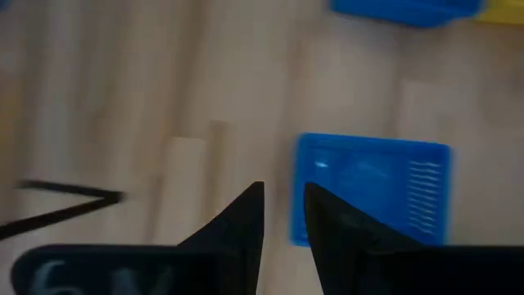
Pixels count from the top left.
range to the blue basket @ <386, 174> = 32.2 cm.
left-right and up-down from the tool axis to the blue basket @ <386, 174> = Right: 13.9 cm, then down: 8.3 cm.
